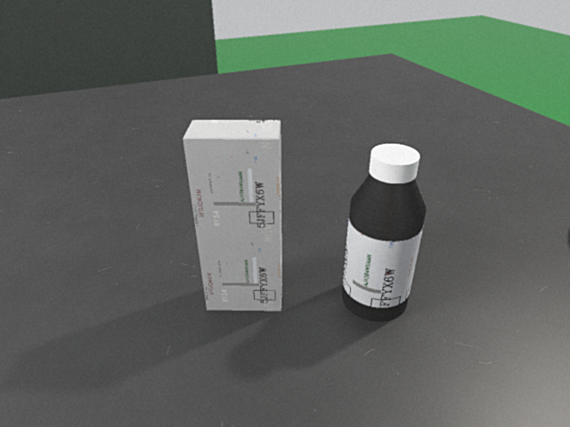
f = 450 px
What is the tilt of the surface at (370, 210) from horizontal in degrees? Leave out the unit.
63
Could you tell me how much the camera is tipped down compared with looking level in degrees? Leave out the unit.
33
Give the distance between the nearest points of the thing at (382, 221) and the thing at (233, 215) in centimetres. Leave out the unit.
4.8
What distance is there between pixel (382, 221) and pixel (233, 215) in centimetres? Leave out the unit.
9.6
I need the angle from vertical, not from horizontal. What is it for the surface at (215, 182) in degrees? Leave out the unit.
0
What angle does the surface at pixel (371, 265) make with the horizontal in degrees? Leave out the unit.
90
